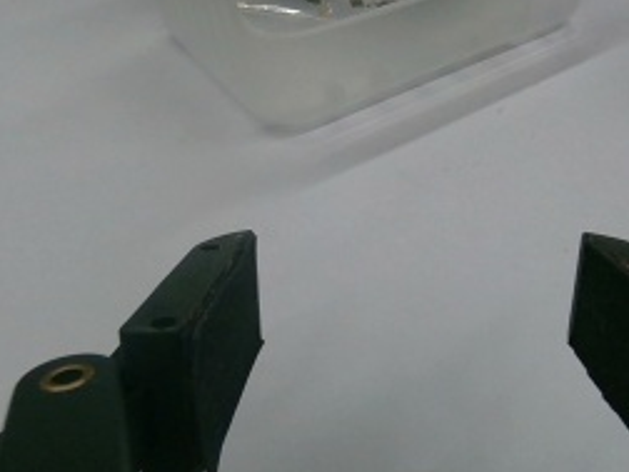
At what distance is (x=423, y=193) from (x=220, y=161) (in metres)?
0.09

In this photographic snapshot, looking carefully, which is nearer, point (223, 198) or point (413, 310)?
point (413, 310)

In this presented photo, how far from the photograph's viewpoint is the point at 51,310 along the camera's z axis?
187 millimetres

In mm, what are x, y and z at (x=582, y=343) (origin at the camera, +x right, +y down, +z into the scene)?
(49, 20, 94)

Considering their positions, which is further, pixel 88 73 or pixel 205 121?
pixel 88 73

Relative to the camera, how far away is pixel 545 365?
166mm

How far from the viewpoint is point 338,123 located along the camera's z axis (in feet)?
0.82

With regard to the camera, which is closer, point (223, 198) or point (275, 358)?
point (275, 358)

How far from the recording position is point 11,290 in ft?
0.63

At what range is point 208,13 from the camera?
226mm

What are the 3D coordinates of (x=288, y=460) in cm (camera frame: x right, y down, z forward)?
(-0.7, 6.2, 15.0)

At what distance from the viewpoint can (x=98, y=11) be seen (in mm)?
329

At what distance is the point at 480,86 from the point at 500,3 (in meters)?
0.04

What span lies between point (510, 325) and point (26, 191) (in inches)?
7.63

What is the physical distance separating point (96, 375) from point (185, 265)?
0.03 m

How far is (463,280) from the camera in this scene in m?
0.19

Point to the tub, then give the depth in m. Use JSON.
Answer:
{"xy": [360, 53], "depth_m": 0.229}

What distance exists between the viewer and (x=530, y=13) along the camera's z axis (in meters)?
0.28
